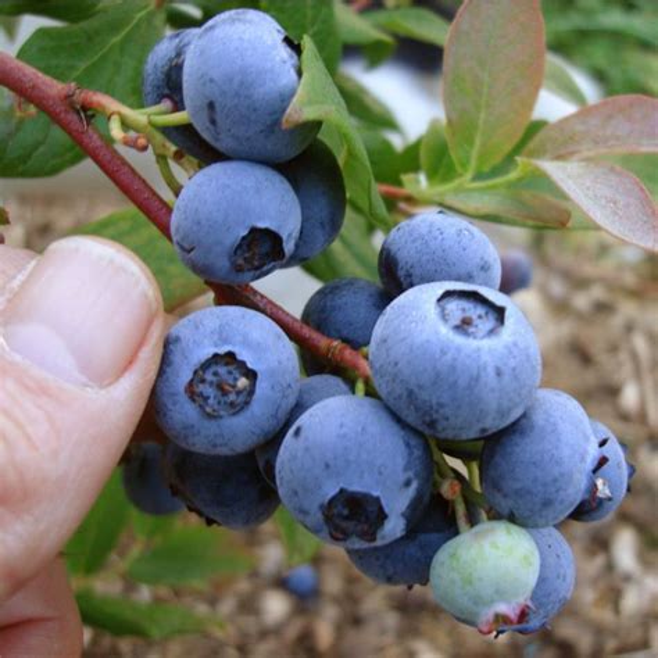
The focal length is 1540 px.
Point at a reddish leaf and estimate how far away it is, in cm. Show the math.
Location: (511, 206)
Edge pixels: (444, 197), (569, 213)
Apparent size = √((569 − 444)² + (213 − 197)²) = 126 px
True size ≈ 1.7 cm
Depth = focal length × true size / apparent size = 1540 × 1.7 / 126 = 20.8 cm
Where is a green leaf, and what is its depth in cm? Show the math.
Location: (336, 117)
Edge pixels: (301, 42), (383, 226)
Apparent size = √((383 − 301)² + (226 − 42)²) = 201 px
True size ≈ 2.2 cm
Depth = focal length × true size / apparent size = 1540 × 2.2 / 201 = 16.9 cm
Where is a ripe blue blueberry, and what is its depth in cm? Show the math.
Location: (454, 360)
Edge pixels: (372, 333), (537, 385)
Apparent size = √((537 − 372)² + (385 − 333)²) = 173 px
True size ≈ 1.8 cm
Depth = focal length × true size / apparent size = 1540 × 1.8 / 173 = 16.0 cm
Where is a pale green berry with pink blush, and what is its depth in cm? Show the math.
Location: (486, 575)
Edge pixels: (450, 612), (528, 533)
Apparent size = √((528 − 450)² + (612 − 533)²) = 111 px
True size ≈ 1.1 cm
Depth = focal length × true size / apparent size = 1540 × 1.1 / 111 = 15.3 cm
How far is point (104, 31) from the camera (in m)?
0.227
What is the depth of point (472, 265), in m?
0.175
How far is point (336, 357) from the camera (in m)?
0.172
